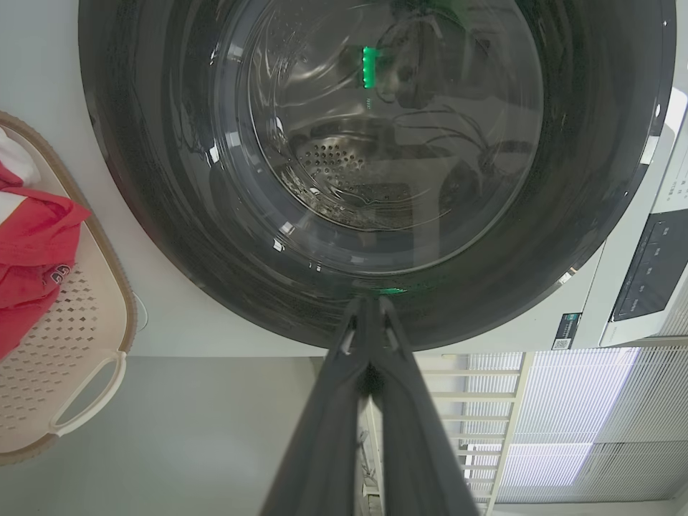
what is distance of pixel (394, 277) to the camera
Close to 15 inches.
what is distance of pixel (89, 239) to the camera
Close to 17 inches.
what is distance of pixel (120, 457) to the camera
Close to 24 inches.
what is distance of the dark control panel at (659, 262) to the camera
Close to 15 inches.
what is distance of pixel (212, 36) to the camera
Close to 11 inches.
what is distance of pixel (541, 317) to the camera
Close to 17 inches.
